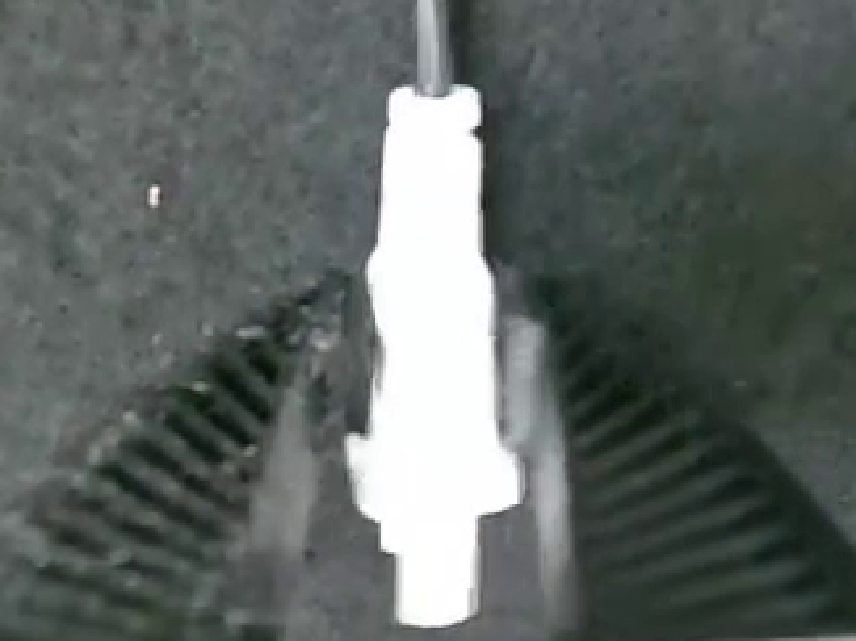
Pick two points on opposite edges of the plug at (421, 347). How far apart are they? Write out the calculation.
True span ≈ 5.4 cm
Edge pixels: (393, 96), (452, 623)
Span in pixels = √((452 − 393)² + (623 − 96)²) = 530 px
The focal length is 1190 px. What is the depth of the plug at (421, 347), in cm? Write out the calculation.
Depth = focal length × true span / span in pixels = 1190 × 5.4 / 530 = 12.1 cm
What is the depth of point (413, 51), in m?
0.11
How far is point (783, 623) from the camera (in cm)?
8.4
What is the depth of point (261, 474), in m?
0.10
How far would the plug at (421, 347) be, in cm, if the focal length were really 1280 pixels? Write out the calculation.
Depth = focal length × true span / span in pixels = 1280 × 5.4 / 530 = 13.0 cm
